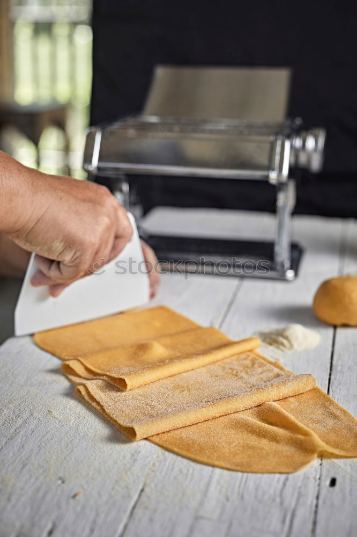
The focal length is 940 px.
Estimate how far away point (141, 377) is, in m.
0.622
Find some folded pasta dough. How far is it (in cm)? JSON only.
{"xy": [194, 395], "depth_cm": 61.4}
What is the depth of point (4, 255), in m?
0.809
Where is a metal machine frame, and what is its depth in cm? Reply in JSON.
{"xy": [214, 142], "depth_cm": 84.0}
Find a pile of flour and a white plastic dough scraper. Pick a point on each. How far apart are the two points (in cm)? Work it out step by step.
Pile of flour: pixel (291, 338), depth ≈ 69.7 cm
White plastic dough scraper: pixel (86, 292), depth ≈ 74.2 cm
Gap across the image ≈ 16.0 cm
Depth gap = 74.2 − 69.7 = 4.5 cm
Straight-line distance = √(gap across the image² + depth gap²) = √(16.0² + 4.5²) = 16.6 cm
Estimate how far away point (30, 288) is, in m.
0.720
